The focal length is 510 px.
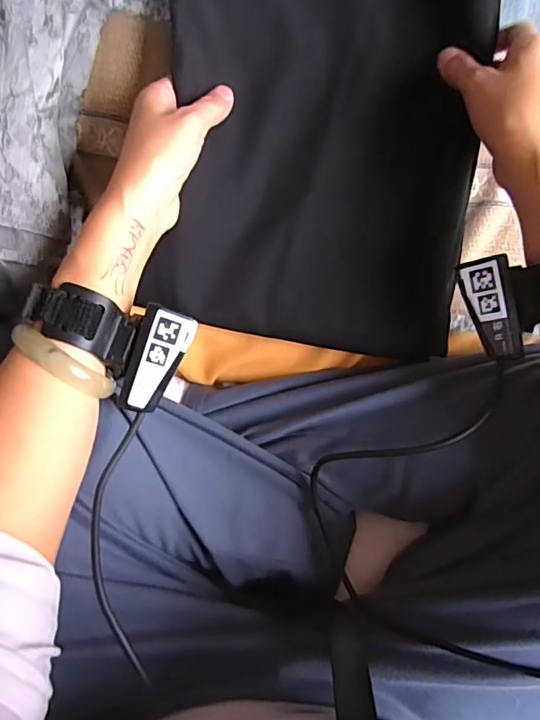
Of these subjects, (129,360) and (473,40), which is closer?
(129,360)

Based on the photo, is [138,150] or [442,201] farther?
[442,201]

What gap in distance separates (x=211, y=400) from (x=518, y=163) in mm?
281

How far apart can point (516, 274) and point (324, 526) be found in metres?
0.24

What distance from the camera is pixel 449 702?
35.5 centimetres

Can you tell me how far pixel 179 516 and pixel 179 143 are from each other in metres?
0.26

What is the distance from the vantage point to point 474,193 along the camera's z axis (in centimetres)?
42.2

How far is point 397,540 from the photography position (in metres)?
0.43

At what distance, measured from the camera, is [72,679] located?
34.1 cm

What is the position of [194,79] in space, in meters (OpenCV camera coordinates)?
(-0.055, -0.204, 0.371)

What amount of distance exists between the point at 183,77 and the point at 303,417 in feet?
0.88

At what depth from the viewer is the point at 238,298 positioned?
399 millimetres

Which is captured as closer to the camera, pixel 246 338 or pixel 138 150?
pixel 138 150

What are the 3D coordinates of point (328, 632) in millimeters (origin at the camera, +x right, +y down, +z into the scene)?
(39, 182, 346)

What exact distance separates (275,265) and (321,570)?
246mm

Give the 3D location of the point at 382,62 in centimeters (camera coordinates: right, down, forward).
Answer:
(8.5, -22.4, 38.6)

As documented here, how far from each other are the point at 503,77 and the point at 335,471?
293mm

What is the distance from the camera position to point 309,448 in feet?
1.34

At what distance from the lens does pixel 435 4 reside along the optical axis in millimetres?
382

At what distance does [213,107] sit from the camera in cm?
35.4

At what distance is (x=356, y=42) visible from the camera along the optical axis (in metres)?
0.39
